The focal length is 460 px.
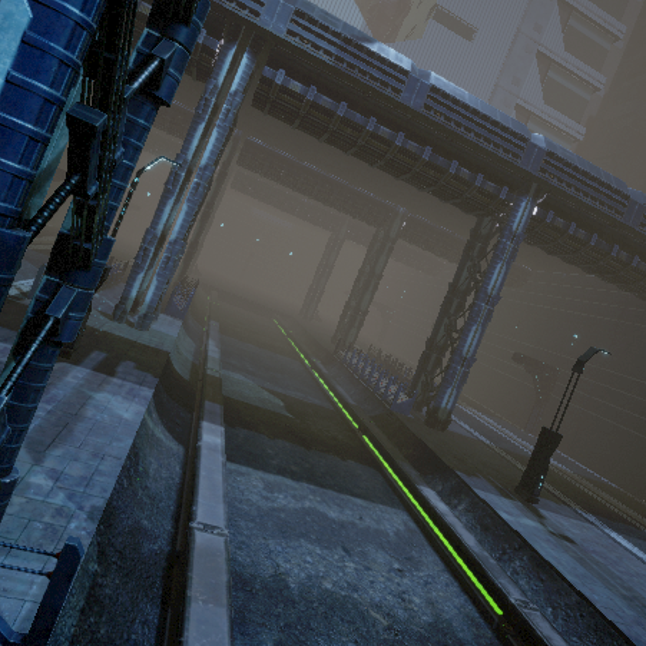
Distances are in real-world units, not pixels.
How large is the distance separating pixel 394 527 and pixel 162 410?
6925 millimetres

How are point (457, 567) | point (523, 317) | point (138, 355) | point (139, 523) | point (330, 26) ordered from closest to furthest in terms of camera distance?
point (139, 523), point (457, 567), point (138, 355), point (330, 26), point (523, 317)

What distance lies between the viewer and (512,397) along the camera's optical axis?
3574 cm

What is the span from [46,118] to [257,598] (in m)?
7.86

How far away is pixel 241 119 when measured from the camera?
28.2 meters

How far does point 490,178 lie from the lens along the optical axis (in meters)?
19.7

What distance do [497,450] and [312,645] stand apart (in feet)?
55.7

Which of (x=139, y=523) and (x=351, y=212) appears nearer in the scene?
(x=139, y=523)

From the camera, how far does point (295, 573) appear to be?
905 centimetres

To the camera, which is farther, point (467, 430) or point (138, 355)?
point (467, 430)

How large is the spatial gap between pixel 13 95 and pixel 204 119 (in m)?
15.5

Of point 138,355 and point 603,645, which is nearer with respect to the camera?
point 603,645

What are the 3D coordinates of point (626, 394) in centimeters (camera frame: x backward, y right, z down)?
(-2685, 1763, 403)

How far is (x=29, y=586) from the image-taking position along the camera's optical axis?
16.9 feet

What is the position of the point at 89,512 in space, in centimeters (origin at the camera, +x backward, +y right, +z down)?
(-663, -323, 258)

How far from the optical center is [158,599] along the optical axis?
7083 millimetres

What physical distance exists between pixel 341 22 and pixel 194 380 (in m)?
15.0

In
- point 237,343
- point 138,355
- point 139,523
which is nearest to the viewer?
point 139,523

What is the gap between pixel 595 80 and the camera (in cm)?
4737

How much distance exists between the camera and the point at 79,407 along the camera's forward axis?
31.1 ft

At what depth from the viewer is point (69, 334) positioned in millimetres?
5332

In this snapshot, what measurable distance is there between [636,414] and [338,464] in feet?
65.9

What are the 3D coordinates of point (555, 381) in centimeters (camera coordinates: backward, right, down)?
(-3183, 1598, 390)
